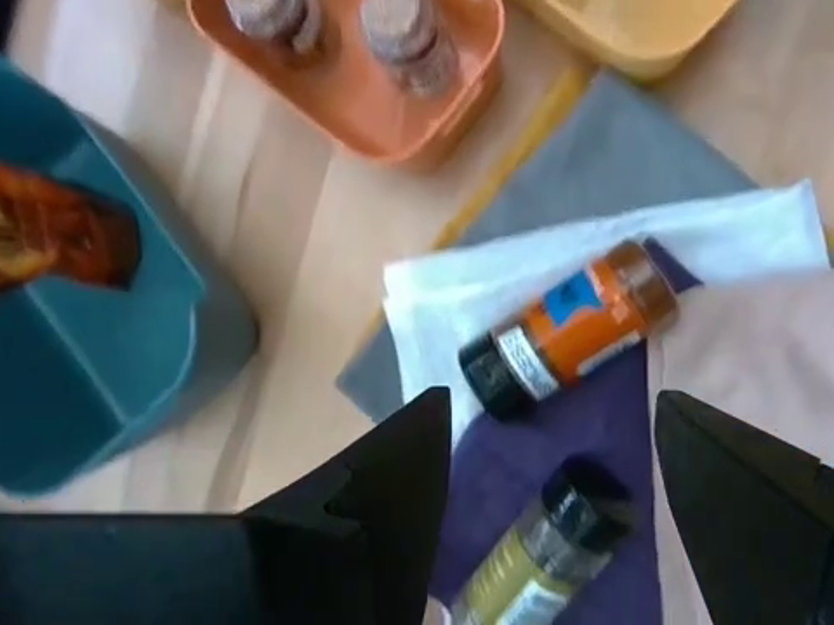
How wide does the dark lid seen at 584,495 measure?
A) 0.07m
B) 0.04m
B
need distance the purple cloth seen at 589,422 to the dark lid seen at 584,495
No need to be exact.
0.04m
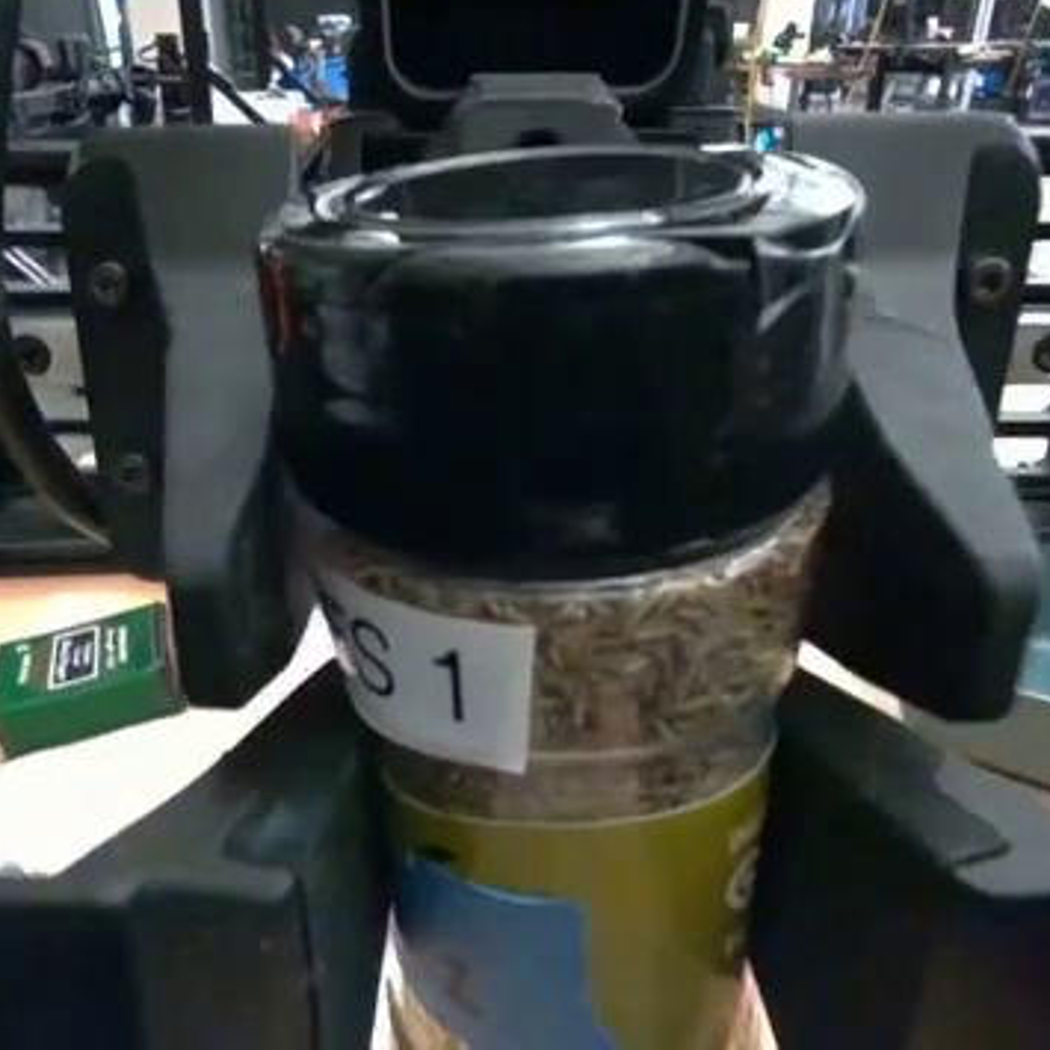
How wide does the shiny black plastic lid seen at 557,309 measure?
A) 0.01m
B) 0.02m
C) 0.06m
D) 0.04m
D
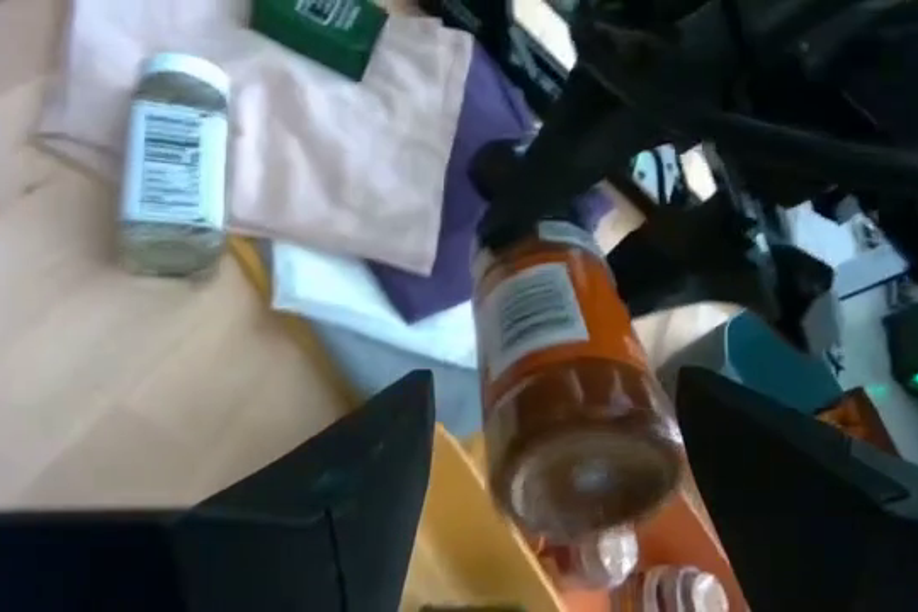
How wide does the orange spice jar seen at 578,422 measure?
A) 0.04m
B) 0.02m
A
